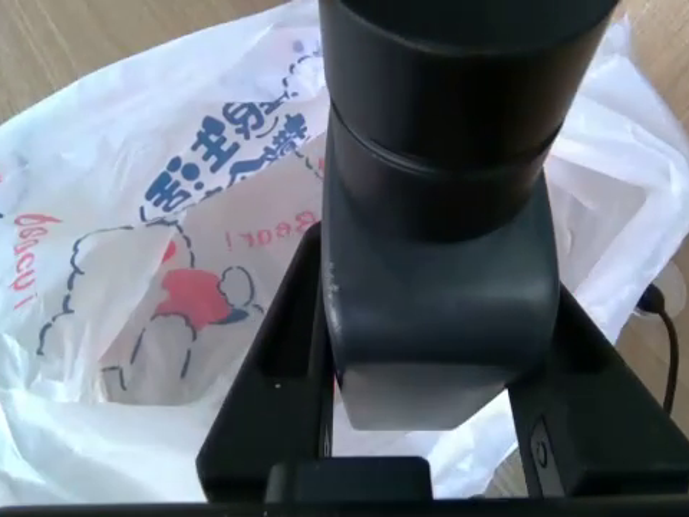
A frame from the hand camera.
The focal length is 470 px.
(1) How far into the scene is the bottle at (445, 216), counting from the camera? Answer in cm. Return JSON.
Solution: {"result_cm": 7.0}
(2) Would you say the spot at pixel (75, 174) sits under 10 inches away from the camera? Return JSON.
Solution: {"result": true}
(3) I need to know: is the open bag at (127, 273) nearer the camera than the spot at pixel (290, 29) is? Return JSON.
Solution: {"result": false}
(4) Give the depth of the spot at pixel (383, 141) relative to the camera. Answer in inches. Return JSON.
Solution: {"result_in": 2.4}
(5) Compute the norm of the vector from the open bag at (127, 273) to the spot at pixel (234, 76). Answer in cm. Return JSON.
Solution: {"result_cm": 13.6}
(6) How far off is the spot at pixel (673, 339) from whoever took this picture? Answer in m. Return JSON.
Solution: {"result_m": 0.300}
